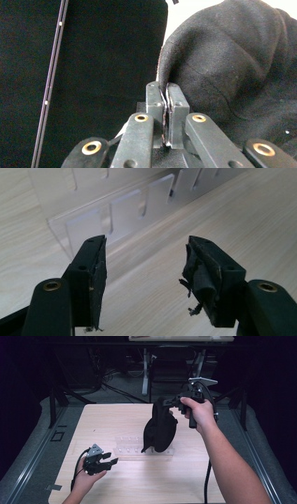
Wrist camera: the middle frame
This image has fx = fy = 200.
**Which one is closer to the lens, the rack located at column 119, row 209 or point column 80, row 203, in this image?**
The rack located at column 119, row 209.

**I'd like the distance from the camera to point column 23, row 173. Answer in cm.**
Approx. 24.1cm.

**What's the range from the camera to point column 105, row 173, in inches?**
Approx. 8.6in.

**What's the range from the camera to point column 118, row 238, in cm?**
Approx. 20.1cm.

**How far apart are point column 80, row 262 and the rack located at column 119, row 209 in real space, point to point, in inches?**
Approx. 3.7in.

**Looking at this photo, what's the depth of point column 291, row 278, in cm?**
Approx. 23.1cm.

